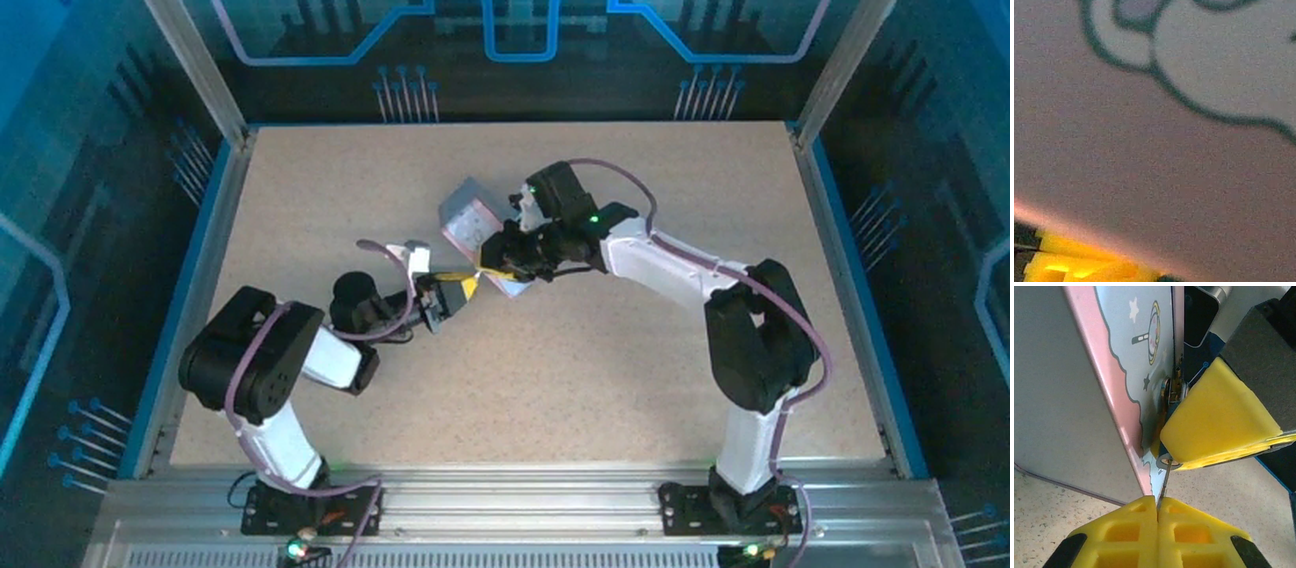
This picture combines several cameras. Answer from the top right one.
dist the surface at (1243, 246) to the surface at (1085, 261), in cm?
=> 9.3 centimeters
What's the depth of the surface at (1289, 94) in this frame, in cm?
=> 4.8 centimeters
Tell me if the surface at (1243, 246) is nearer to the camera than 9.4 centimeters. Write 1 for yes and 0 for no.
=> 1
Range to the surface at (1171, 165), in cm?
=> 5.0 centimeters
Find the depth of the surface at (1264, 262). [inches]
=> 2.0 inches
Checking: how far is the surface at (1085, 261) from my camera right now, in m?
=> 0.136 meters
